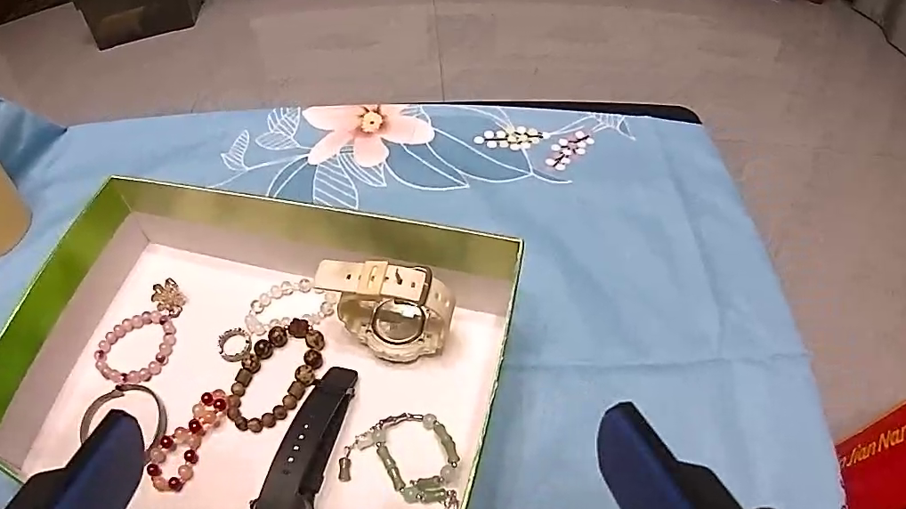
Sorting the cream watch at column 394, row 320 and the gold brooch at column 167, row 296 by pixel x in ascending order, which comes first, the gold brooch at column 167, row 296 or the cream watch at column 394, row 320?
the gold brooch
Rotate the picture 270 degrees clockwise. Does the cream watch at column 394, row 320 end up below or above the gold brooch at column 167, row 296?
above
